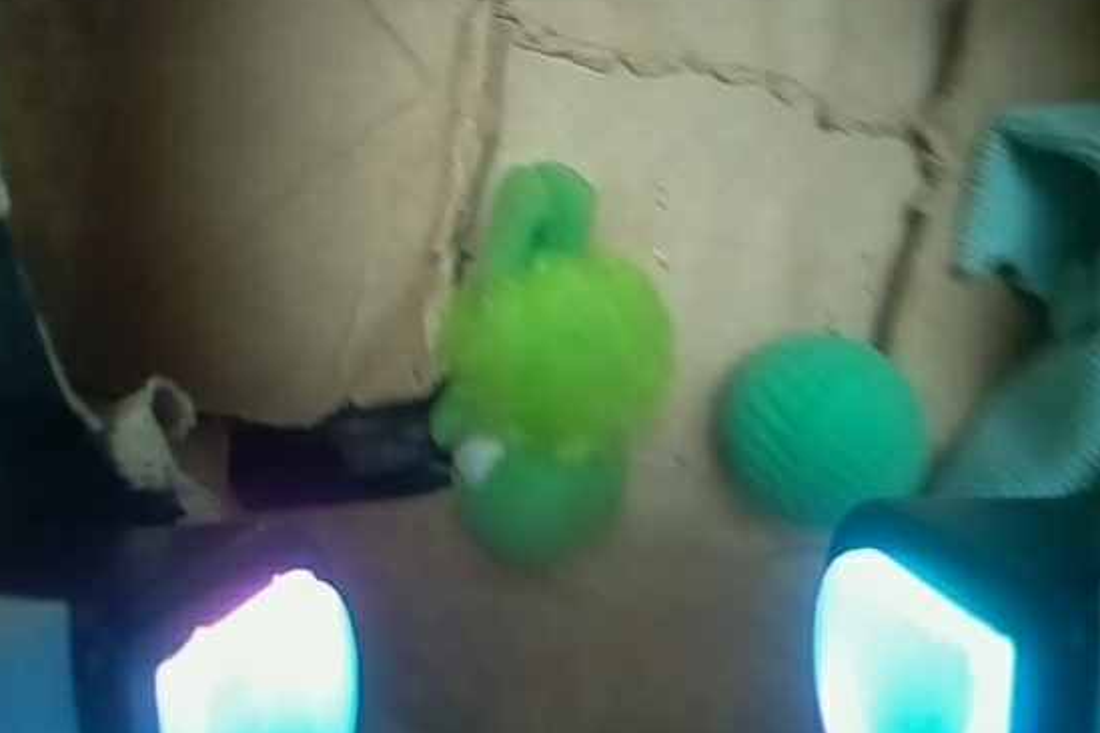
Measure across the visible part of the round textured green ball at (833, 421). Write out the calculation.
Real span ≈ 4.0 cm
Edge pixels: (730, 464), (912, 389)
Span in pixels = sqrt((912 - 730)^2 + (464 - 389)^2) = 197 px
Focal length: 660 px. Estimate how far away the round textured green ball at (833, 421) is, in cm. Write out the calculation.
Depth = focal length * real span / span in pixels = 660 * 4.0 / 197 = 13.4 cm
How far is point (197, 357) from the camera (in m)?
0.140
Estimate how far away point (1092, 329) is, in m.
0.121
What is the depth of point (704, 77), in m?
0.152
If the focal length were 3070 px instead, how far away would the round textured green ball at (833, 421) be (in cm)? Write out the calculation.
Depth = focal length * real span / span in pixels = 3070 * 4.0 / 197 = 62.3 cm
